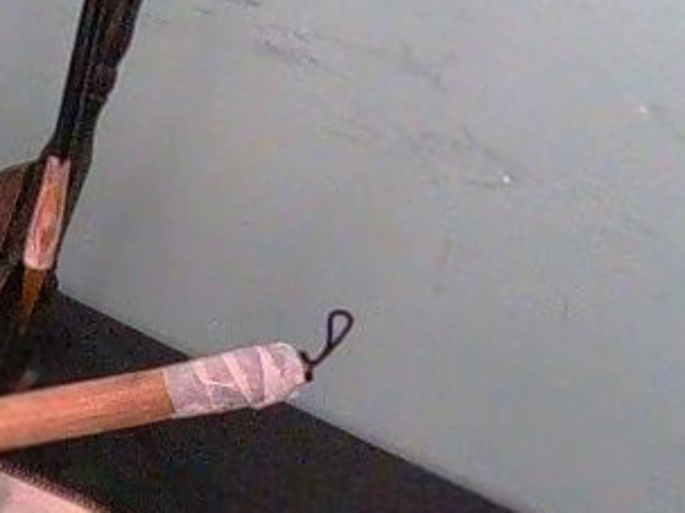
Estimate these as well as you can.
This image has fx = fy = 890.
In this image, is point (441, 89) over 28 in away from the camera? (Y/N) N
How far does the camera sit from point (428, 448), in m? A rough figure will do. about 0.48 m
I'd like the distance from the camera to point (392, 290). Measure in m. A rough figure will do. about 0.46 m
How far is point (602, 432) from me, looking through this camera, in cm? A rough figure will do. about 47 cm
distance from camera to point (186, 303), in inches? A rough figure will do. about 19 in
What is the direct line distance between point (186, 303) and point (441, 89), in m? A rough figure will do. about 0.17 m
